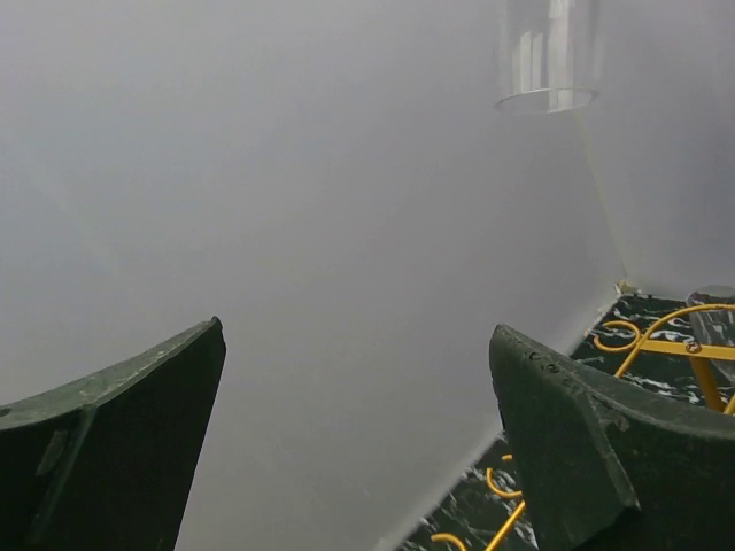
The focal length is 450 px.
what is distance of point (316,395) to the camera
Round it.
It's 26 inches away.

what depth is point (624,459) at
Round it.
That's 3 inches.

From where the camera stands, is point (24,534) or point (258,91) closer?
It's point (24,534).

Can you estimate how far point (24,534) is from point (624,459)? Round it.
About 4 inches.

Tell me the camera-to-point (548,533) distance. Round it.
That's 4 inches.

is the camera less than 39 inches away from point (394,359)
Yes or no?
yes

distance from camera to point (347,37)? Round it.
The camera is 25 inches from point (347,37).

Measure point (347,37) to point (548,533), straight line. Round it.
They're about 27 inches apart.

